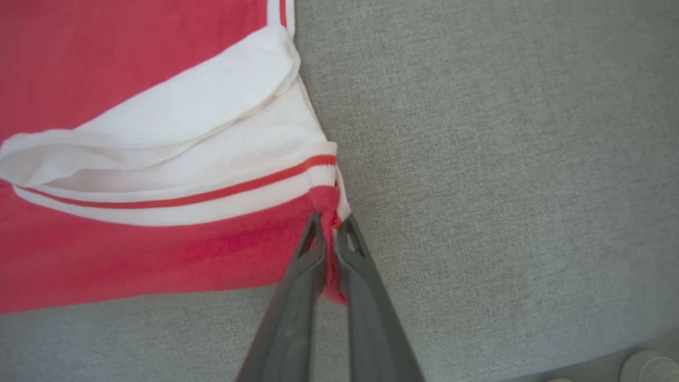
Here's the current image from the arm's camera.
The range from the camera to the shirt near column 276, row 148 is 13.1 centimetres.
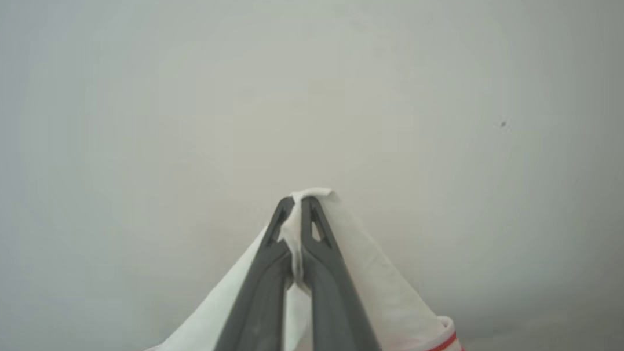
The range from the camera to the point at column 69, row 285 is 56.3 centimetres.
